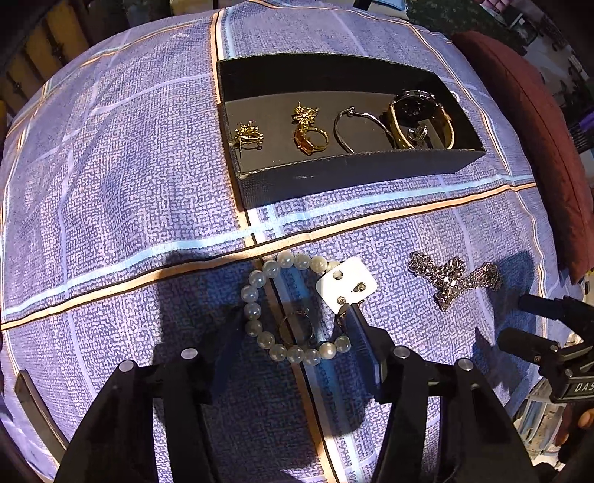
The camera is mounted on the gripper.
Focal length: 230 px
Question: Which is horizontally closer to the image's right edge, the gold earring or the white card at (347, 284)?
Answer: the white card

Question: If you stood beside the camera facing the same way as the lens, which side is the watch on, left or right?
Answer: right

Question: If a box is put right beside the white card at (347, 284) on its right-hand side in the picture, is it horizontally closer to the gold earring than the white card at (347, 284) is?
Answer: no

Question: Swinging the camera left or right would put the watch closer to the centre of view. Which is it?
Answer: right

